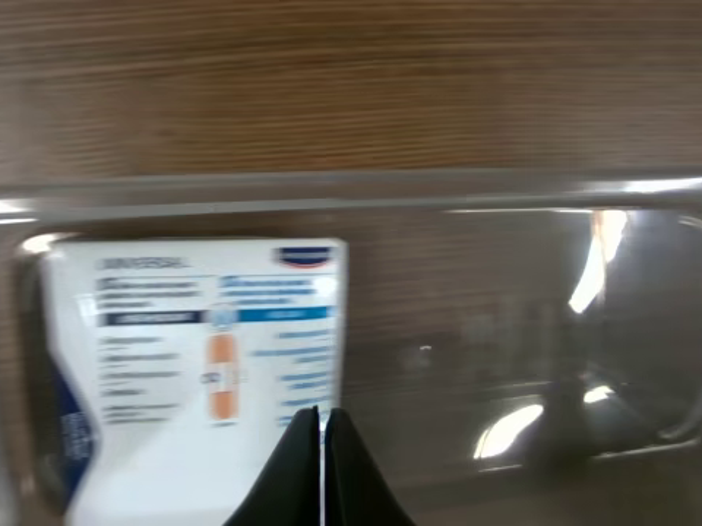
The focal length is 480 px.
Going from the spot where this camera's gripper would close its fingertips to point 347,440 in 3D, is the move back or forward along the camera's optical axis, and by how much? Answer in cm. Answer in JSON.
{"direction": "back", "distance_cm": 1.9}

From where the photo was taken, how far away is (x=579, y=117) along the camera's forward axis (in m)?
0.192

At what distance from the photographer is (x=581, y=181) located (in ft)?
0.642

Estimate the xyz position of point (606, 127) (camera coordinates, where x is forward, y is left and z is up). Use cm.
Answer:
(19.5, -10.2, 5.4)

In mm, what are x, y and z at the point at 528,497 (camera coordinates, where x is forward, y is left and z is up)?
(210, -78, -103)

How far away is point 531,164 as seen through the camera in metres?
0.190

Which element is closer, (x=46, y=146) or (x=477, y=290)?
(x=46, y=146)

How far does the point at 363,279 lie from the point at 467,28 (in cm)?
10.1

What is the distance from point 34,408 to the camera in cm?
16.3

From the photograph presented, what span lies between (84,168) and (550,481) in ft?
0.744

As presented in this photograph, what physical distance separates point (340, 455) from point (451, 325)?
127 mm

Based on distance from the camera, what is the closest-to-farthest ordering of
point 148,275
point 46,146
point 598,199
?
point 148,275 → point 46,146 → point 598,199

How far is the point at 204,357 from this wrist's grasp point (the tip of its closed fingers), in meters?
0.052

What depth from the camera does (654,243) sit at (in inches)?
8.13

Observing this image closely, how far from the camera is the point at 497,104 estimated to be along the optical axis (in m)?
0.184

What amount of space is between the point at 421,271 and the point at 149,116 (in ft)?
0.372

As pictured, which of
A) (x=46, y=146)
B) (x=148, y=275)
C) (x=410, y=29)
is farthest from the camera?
(x=410, y=29)

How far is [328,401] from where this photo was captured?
141 mm

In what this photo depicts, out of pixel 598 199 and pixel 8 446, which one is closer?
pixel 8 446

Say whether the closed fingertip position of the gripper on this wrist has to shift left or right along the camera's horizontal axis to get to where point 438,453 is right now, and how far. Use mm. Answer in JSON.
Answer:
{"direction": "right", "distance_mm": 41}

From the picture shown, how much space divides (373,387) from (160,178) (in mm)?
112

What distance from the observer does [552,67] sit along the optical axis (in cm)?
18.7

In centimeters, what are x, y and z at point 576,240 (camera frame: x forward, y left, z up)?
(19.9, -9.2, 0.9)

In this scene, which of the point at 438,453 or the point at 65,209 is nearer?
the point at 65,209

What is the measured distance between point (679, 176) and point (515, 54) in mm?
89

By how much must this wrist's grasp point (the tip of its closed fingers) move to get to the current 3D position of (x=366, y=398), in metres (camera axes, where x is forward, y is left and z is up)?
(0.094, -0.011, -0.020)

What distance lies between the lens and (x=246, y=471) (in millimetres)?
137
